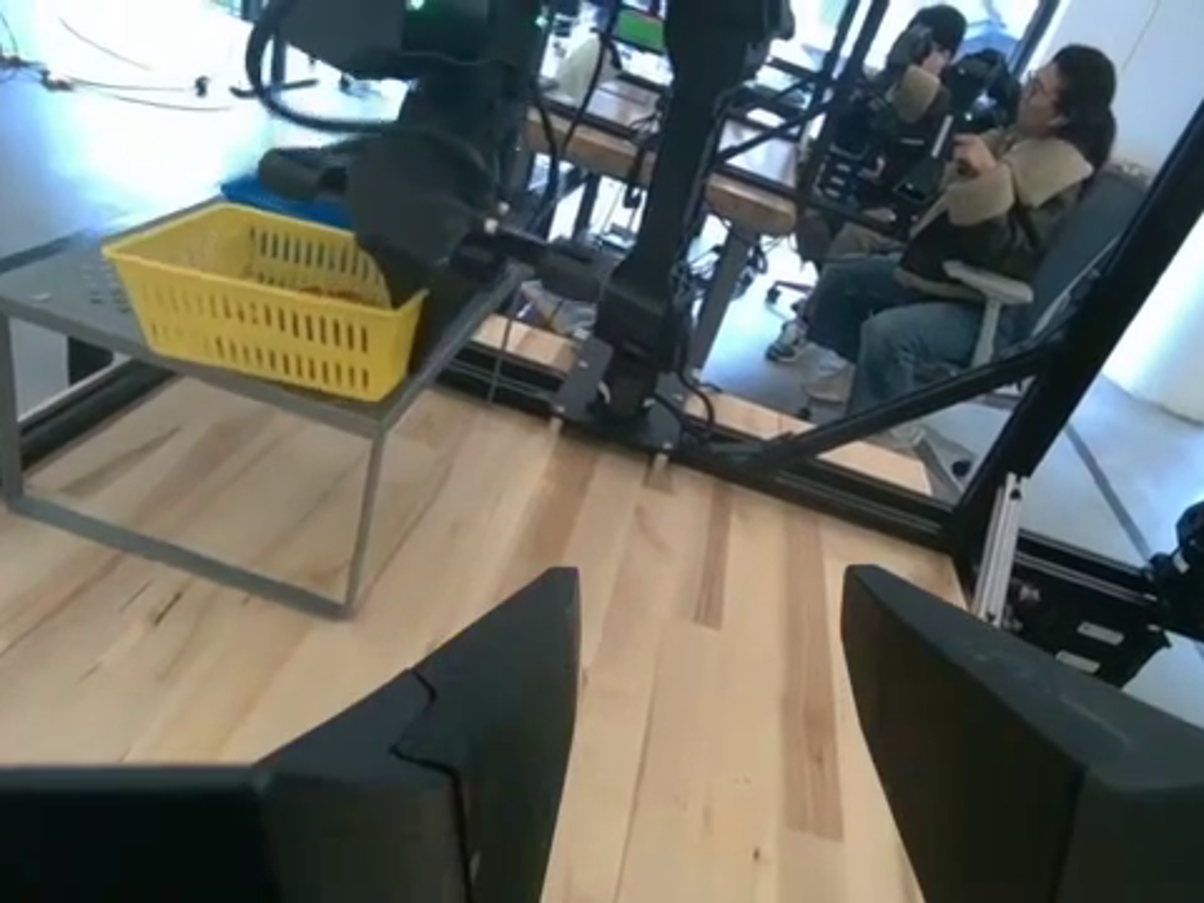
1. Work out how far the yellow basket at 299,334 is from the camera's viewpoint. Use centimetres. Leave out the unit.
41.2
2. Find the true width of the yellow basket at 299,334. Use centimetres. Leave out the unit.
14.8
